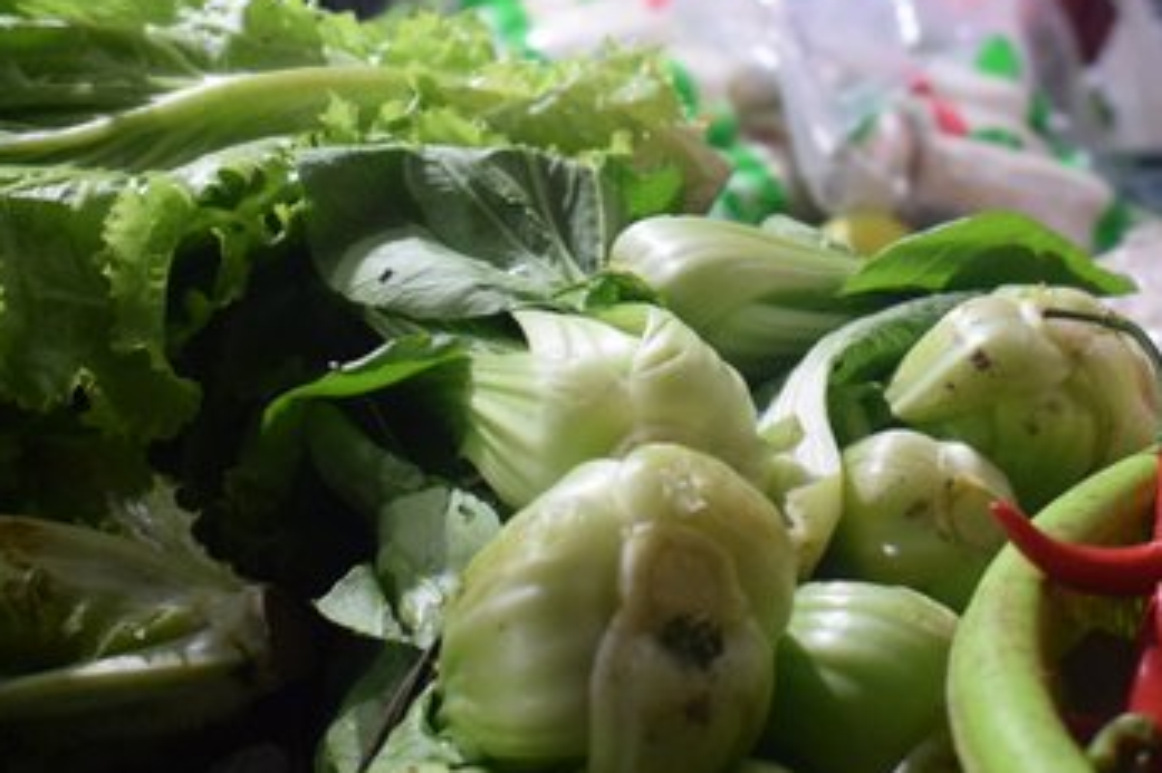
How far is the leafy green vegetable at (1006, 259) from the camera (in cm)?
88.5
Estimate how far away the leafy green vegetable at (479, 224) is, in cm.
83.0
